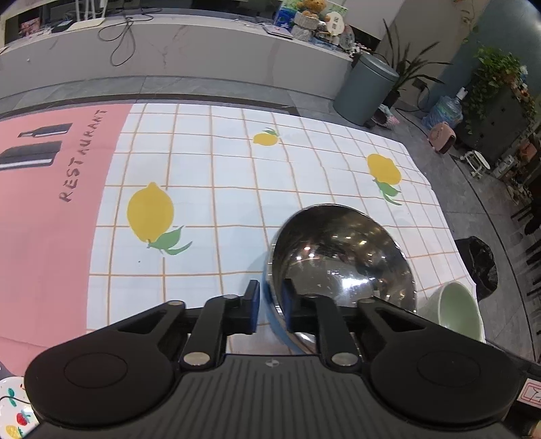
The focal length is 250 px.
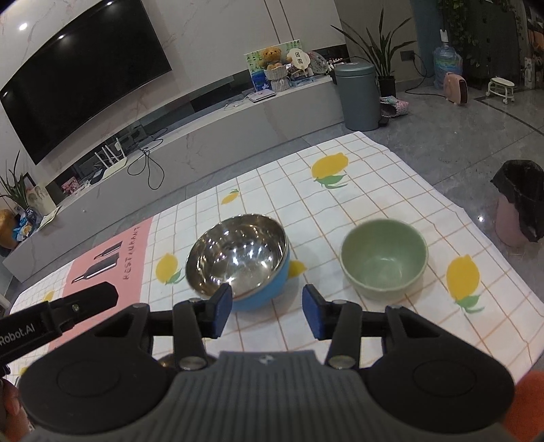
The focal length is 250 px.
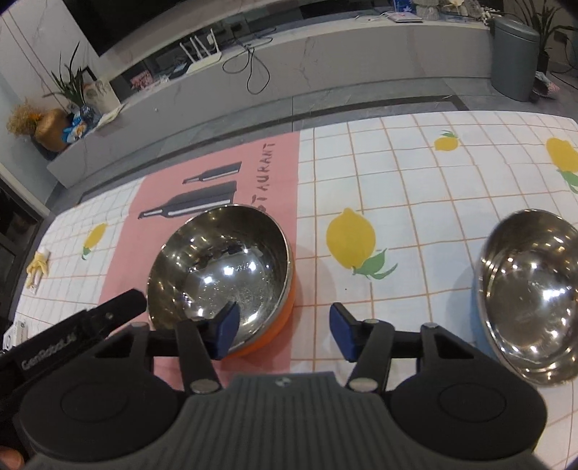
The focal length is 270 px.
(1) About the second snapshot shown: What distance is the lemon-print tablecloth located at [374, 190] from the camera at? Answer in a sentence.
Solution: The distance between the lens and the lemon-print tablecloth located at [374, 190] is 38 cm.
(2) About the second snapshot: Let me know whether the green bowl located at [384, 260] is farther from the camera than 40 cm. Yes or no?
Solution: No
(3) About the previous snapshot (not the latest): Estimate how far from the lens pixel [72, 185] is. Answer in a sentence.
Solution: Measured from the camera, pixel [72, 185] is 146 cm away.
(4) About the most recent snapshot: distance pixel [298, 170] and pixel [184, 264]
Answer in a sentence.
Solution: The vector from pixel [298, 170] to pixel [184, 264] has a length of 17 cm.
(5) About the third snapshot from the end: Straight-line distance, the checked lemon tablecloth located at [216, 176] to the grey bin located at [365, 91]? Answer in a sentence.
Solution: In the real scene, the checked lemon tablecloth located at [216, 176] and the grey bin located at [365, 91] are separated by 122 cm, point to point.
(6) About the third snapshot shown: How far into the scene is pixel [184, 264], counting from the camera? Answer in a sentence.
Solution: The depth at pixel [184, 264] is 22 cm.
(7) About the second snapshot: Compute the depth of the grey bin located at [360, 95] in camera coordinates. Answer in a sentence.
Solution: Looking through the camera, the grey bin located at [360, 95] is about 119 cm away.
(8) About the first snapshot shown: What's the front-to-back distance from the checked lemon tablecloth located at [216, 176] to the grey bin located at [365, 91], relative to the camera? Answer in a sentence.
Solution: Relative to the camera, the grey bin located at [365, 91] is deeper than the checked lemon tablecloth located at [216, 176] by 87 cm.
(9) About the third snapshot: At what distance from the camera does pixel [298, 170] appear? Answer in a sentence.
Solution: Relative to the camera, pixel [298, 170] sits at a depth of 31 cm.
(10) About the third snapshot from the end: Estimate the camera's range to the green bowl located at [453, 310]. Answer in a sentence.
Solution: The camera sees the green bowl located at [453, 310] at a depth of 23 cm.
